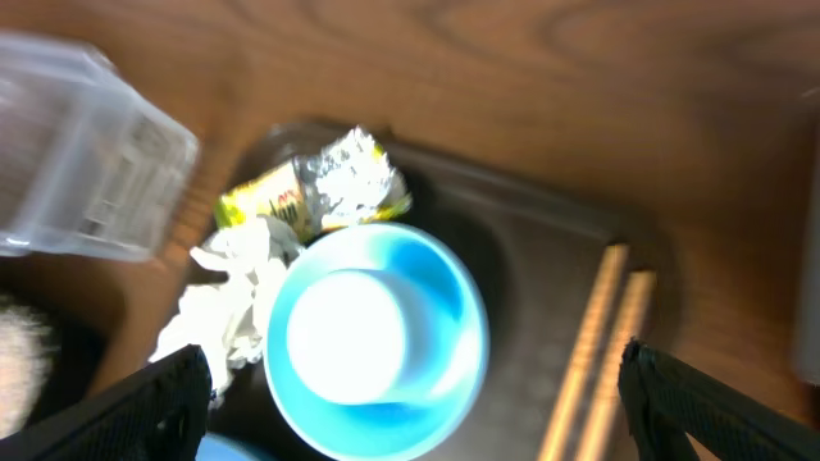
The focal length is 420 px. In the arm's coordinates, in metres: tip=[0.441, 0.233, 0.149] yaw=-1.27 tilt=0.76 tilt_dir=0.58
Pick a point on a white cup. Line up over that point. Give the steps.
White cup: at (372, 327)
Where the gripper would land: (465, 367)
Offset right in the picture ≈ -0.033 m
Offset up in the picture ≈ 0.016 m
Picture right, in the arm's axes = (cos(yaw), sin(yaw)) = (cos(-1.27), sin(-1.27)) = (0.296, -0.955)
Picture up, in the arm's axes = (-sin(yaw), cos(yaw)) = (0.955, 0.296)
Move = offset right × picture right + offset up × picture up = -0.033 × (0.296, -0.955) + 0.016 × (0.955, 0.296) = (0.006, 0.036) m
New position = tip + move = (0.441, 0.233) + (0.006, 0.036) = (0.447, 0.269) m
Distance to move = √(0.006² + 0.036²) = 0.036 m
Already lined up (within 0.02 m)? 0.036 ≥ 0.02, so no
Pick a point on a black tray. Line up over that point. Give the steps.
Black tray: at (540, 232)
Where the gripper would land: (465, 367)
Offset right in the picture ≈ 0.041 m
Offset up in the picture ≈ 0.076 m
Picture right, in the arm's axes = (cos(yaw), sin(yaw)) = (cos(-1.27), sin(-1.27)) = (0.296, -0.955)
Picture up, in the arm's axes = (-sin(yaw), cos(yaw)) = (0.955, 0.296)
Move = offset right × picture right + offset up × picture up = 0.041 × (0.296, -0.955) + 0.076 × (0.955, 0.296) = (0.085, -0.017) m
New position = tip + move = (0.441, 0.233) + (0.085, -0.017) = (0.526, 0.216) m
Distance to move = √(0.085² + (-0.017)²) = 0.087 m
Already lined up (within 0.02 m)? 0.087 ≥ 0.02, so no
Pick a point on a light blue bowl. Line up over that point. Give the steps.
Light blue bowl: at (377, 430)
Where the gripper would land: (465, 367)
Offset right in the picture ≈ -0.050 m
Offset up in the picture ≈ -0.034 m
Picture right, in the arm's axes = (cos(yaw), sin(yaw)) = (cos(-1.27), sin(-1.27)) = (0.296, -0.955)
Picture up, in the arm's axes = (-sin(yaw), cos(yaw)) = (0.955, 0.296)
Move = offset right × picture right + offset up × picture up = -0.050 × (0.296, -0.955) + (-0.034) × (0.955, 0.296) = (-0.047, 0.038) m
New position = tip + move = (0.441, 0.233) + (-0.047, 0.038) = (0.394, 0.271) m
Distance to move = √((-0.047)² + 0.038²) = 0.060 m
Already lined up (within 0.02 m)? 0.060 ≥ 0.02, so no
